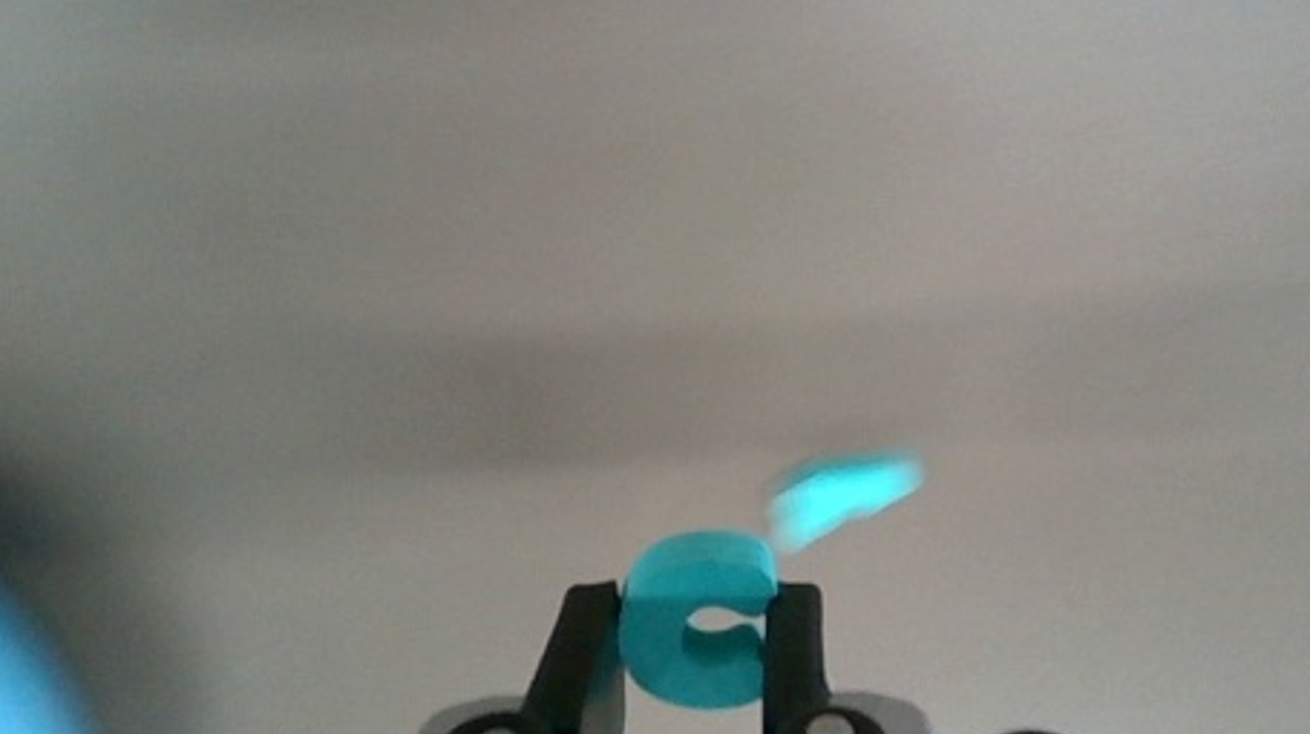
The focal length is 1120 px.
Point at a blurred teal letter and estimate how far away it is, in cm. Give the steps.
Location: (847, 496)
Endpoints: (768, 523), (912, 457)
Apparent span = √((912 − 768)² + (523 − 457)²) = 158 px
Real span ≈ 3.6 cm
Distance = focal length × real span / apparent span = 1120 × 3.6 / 158 = 25.5 cm
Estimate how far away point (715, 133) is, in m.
0.222
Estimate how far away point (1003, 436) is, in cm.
24.9
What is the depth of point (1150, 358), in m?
0.243
